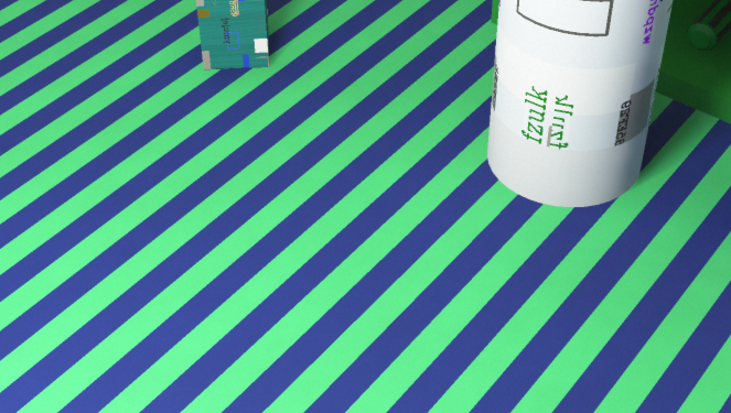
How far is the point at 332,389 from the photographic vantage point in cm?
56.9

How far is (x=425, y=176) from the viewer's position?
68.5 cm

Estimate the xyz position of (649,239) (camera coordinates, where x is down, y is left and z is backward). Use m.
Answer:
(0.018, -0.152, -0.646)

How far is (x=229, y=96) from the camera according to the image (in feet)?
2.441

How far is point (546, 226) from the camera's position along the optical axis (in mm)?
654

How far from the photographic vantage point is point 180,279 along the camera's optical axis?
2.048 feet

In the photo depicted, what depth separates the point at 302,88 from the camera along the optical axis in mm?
750

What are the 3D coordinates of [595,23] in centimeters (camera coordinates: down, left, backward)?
(-8.9, -11.2, -58.6)

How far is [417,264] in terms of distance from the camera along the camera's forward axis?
2.072ft

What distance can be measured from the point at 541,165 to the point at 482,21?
18.6 cm

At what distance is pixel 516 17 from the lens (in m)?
0.609

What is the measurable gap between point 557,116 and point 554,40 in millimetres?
46

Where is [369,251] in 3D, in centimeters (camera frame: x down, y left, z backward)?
(2.4, -0.2, -63.9)

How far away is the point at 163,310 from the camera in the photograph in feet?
1.993
